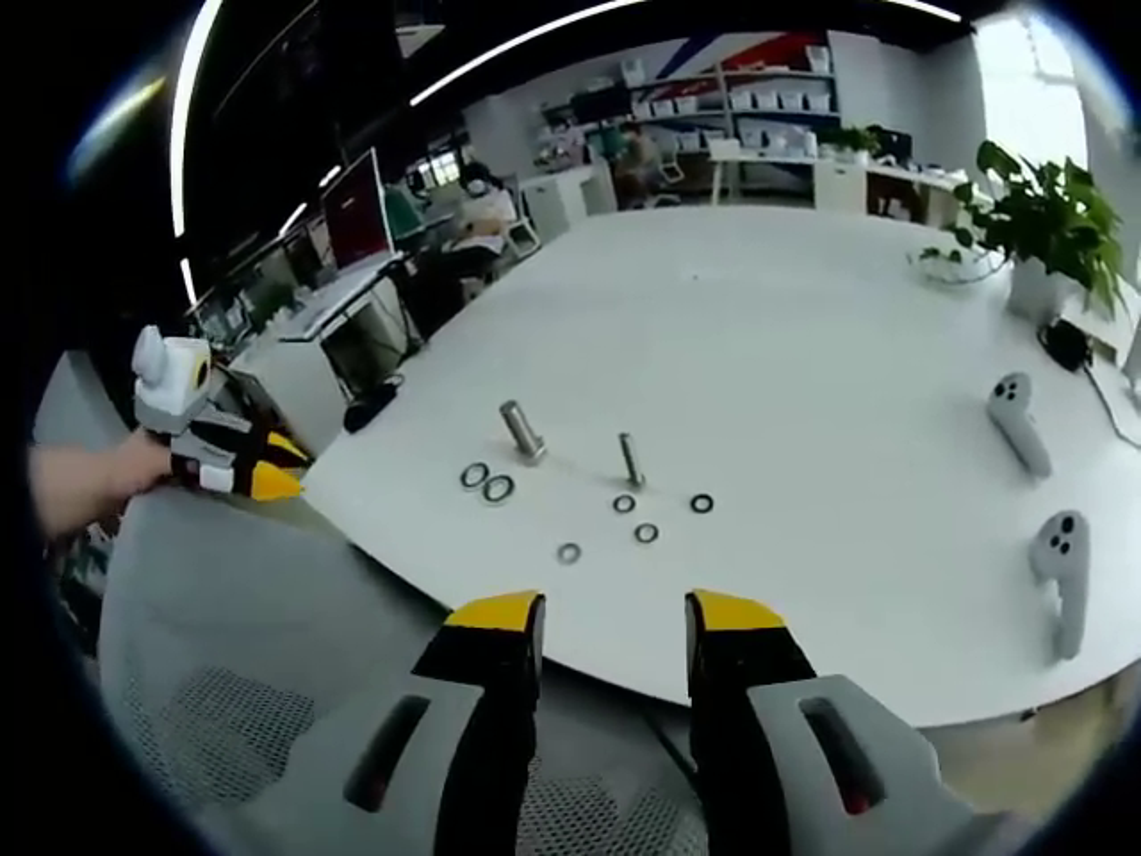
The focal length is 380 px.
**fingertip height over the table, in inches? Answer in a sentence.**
I'd estimate 5.1 in.

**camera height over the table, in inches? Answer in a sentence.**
The camera is at 10.1 in.

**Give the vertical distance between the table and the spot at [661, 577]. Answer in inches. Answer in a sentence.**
It's 0.0 in up.

